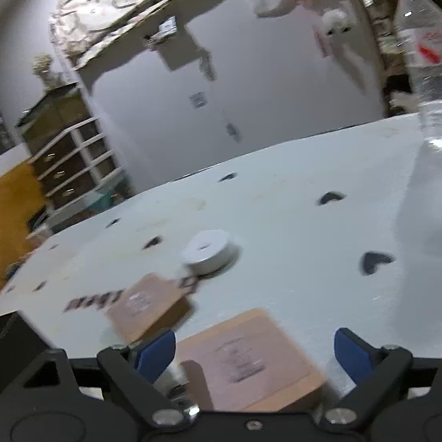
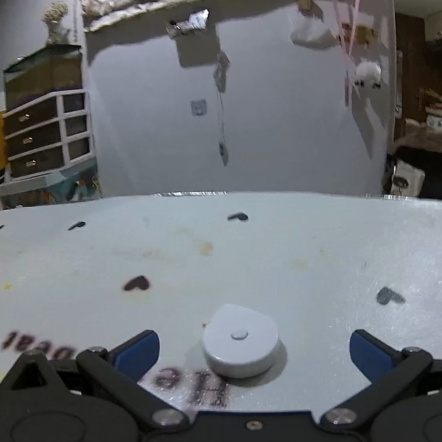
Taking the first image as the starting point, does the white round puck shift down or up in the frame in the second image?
down
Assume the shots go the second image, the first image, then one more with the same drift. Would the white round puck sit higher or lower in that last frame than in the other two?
higher
